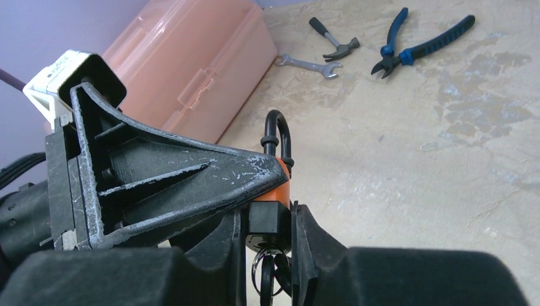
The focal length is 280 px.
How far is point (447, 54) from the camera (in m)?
0.40
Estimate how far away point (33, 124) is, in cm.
50.7
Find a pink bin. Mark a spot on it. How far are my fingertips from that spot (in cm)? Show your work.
Where the fingertips would meet: pixel (271, 205), depth ≈ 14.8 cm
Pink bin: pixel (190, 57), depth ≈ 46.0 cm
Ahead = object depth - fingertip depth = 46.0 - 14.8 = 31.2 cm
Right of the fingertips ≈ -14.0 cm
Down from the fingertips ≈ -19.3 cm
Straight-line distance = sqrt(ahead^2 + right^2 + down^2) = sqrt(31.2^2 + (-14.0)^2 + (-19.3)^2) = 39.3 cm
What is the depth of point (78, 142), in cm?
15.0
